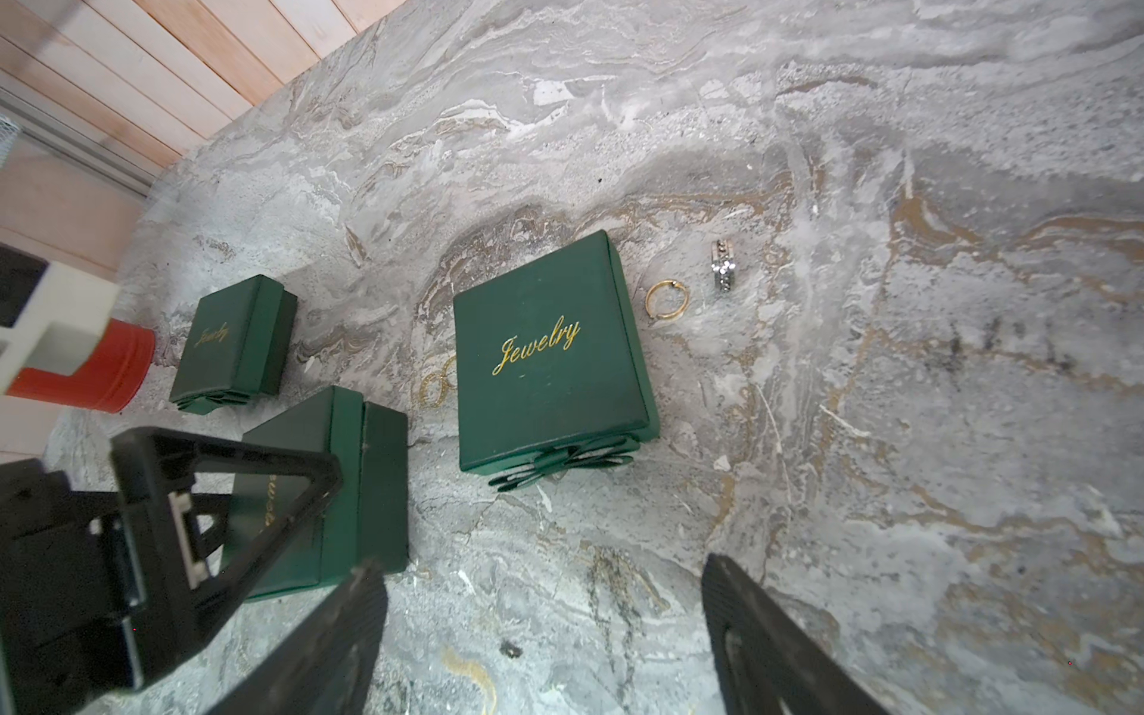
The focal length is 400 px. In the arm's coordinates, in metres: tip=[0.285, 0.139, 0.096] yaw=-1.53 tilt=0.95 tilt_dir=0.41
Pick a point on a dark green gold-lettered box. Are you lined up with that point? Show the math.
Dark green gold-lettered box: at (554, 388)
Spot straight below the gripper: (644, 560)
Gap right in the image: about -0.023 m
Gap up in the image: about 0.062 m
Image right, in the arm's axes = (cos(yaw), sin(yaw)) = (cos(-1.53), sin(-1.53)) = (0.041, -0.999)
Image up, in the arm's axes = (-sin(yaw), cos(yaw)) = (0.999, 0.041)
Move = gap right * image right + gap up * image up = -0.023 * (0.041, -0.999) + 0.062 * (0.999, 0.041) = (0.061, 0.026) m
New position = tip + move = (0.285, 0.139) + (0.061, 0.026) = (0.346, 0.165) m
Distance to move = sqrt(0.061^2 + 0.026^2) = 0.066 m
Lined up (within 0.02 m)? 0.066 >= 0.02, so no
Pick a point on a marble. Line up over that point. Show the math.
Marble: at (900, 445)
Spot straight below the gripper: (644, 560)
Gap right in the image: about 0.095 m
Gap up in the image: about 0.037 m
Image right, in the arm's axes = (cos(yaw), sin(yaw)) = (cos(-1.53), sin(-1.53)) = (0.041, -0.999)
Image up, in the arm's axes = (-sin(yaw), cos(yaw)) = (0.999, 0.041)
Move = gap right * image right + gap up * image up = 0.095 * (0.041, -0.999) + 0.037 * (0.999, 0.041) = (0.041, -0.093) m
New position = tip + move = (0.285, 0.139) + (0.041, -0.093) = (0.326, 0.046) m
Distance to move = sqrt(0.041^2 + (-0.093)^2) = 0.102 m
Already lined up (within 0.02 m)? 0.102 >= 0.02, so no
